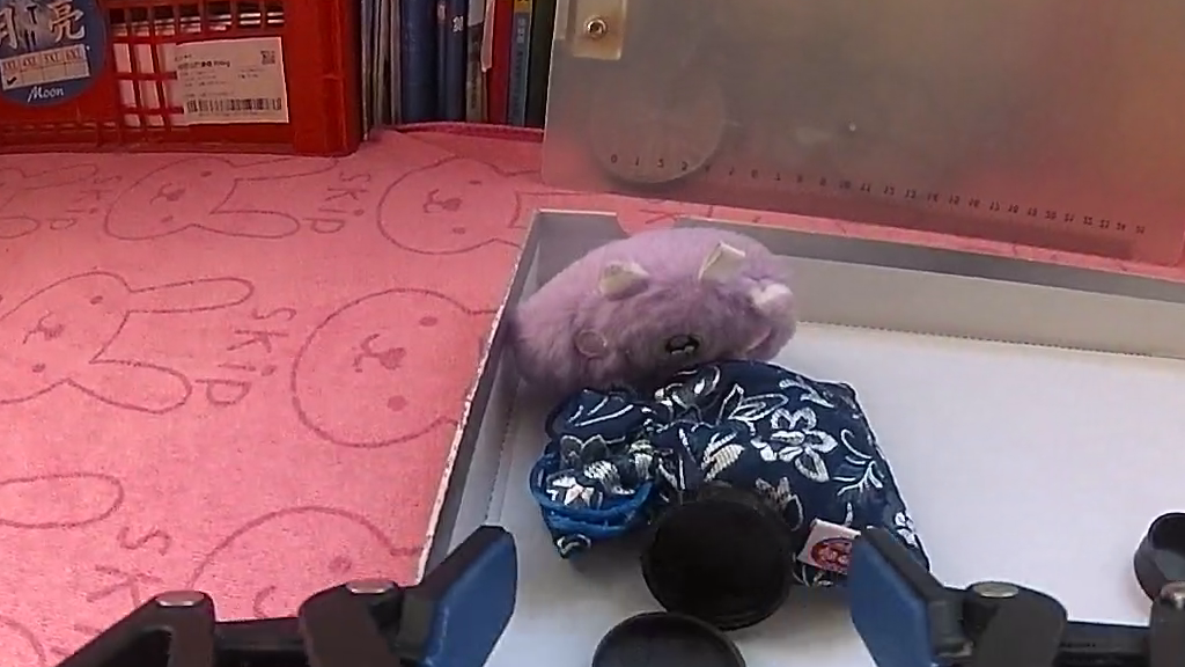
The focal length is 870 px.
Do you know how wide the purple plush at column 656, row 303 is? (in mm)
36 mm
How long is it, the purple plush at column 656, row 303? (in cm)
7.4 cm
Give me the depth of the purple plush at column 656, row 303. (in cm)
21.1 cm
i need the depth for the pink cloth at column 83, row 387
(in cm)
22.8 cm
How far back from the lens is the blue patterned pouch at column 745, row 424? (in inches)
7.9 in
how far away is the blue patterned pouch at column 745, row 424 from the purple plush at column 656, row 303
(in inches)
1.4 in
